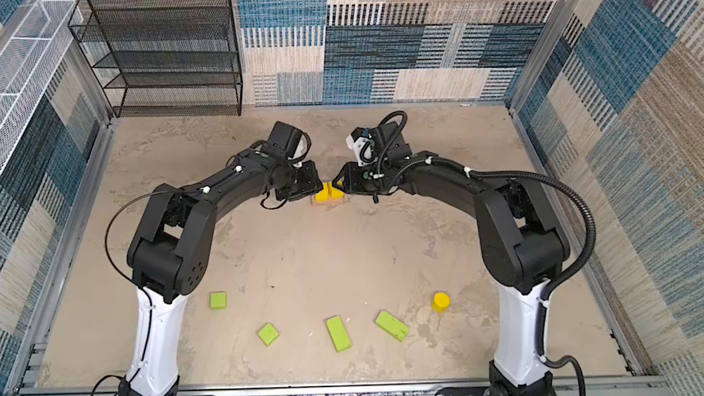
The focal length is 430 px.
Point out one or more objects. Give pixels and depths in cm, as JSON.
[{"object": "small green block", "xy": [218, 300], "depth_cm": 87.3}, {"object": "black mesh wire shelf", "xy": [152, 52], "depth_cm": 112.2}, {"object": "small green block tilted", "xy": [267, 334], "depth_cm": 83.4}, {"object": "yellow cylinder block", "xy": [441, 300], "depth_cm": 86.1}]
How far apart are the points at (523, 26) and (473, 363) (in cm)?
79.9
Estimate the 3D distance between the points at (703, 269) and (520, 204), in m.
0.380
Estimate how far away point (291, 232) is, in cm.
98.5
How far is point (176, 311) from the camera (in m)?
0.602
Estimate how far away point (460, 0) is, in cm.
102.4
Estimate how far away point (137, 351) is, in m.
0.616
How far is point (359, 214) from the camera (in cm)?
101.3
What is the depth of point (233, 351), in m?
0.822
